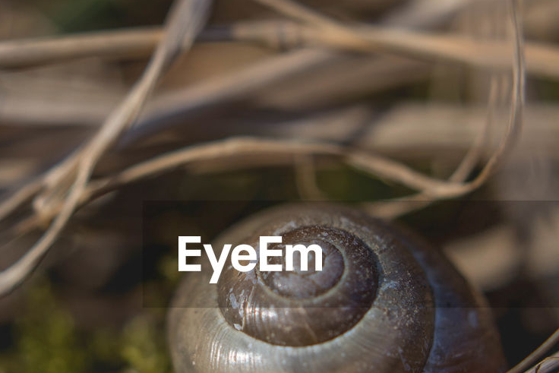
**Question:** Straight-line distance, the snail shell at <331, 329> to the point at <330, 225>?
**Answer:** 0.8 cm

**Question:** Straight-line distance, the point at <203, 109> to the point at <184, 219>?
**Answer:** 1.1 cm

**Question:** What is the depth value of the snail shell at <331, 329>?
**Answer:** 4.7 cm

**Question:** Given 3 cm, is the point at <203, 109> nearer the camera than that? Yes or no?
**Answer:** no

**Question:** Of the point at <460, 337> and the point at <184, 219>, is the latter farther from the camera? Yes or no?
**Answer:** yes

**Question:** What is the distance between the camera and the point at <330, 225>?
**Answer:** 5.1 cm

